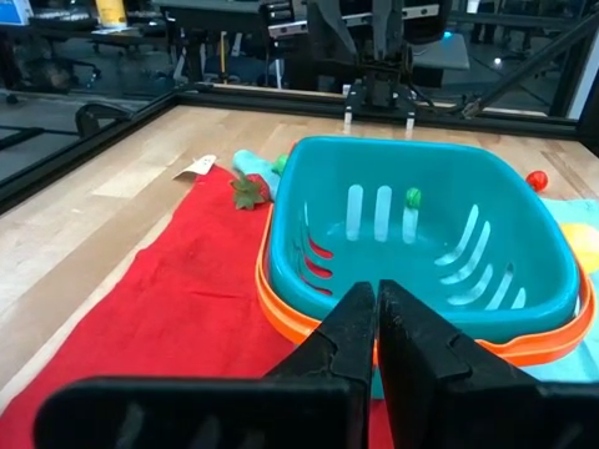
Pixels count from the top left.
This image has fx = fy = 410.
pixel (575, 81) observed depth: 322.2 cm
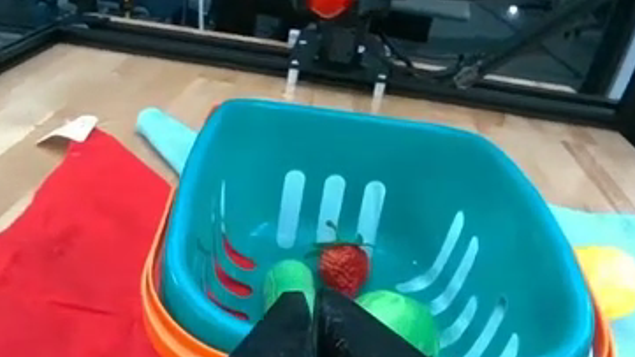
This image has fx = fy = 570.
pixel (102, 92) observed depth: 57.5 cm
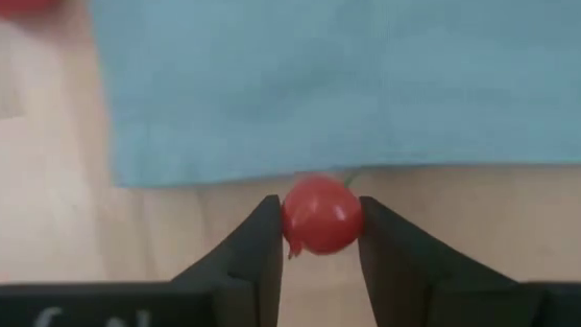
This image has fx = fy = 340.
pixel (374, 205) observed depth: 9.9 cm
